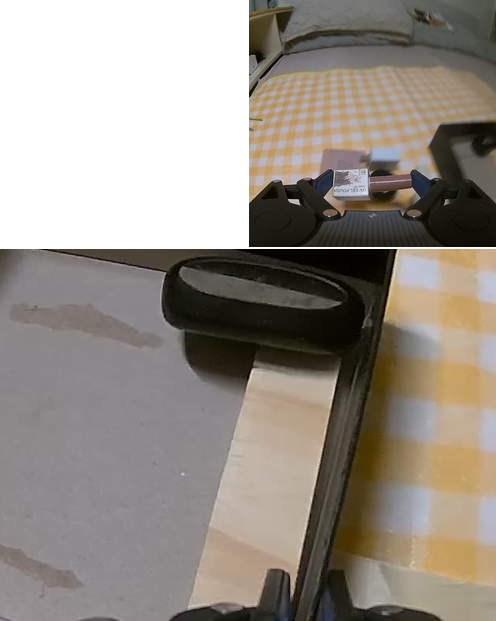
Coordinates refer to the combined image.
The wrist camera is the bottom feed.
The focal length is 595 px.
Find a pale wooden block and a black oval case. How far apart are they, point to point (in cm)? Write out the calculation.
Pale wooden block: at (274, 473), depth: about 21.5 cm
Black oval case: at (266, 305), depth: about 21.7 cm
Gap across the image: about 6.2 cm
Depth gap = 21.7 - 21.5 = 0.2 cm
Total distance = sqrt(gap across the image^2 + depth gap^2) = sqrt(6.2^2 + 0.2^2) = 6.2 cm
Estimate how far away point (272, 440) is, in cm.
22.1
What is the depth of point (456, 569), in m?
0.222
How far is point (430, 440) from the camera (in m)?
0.245
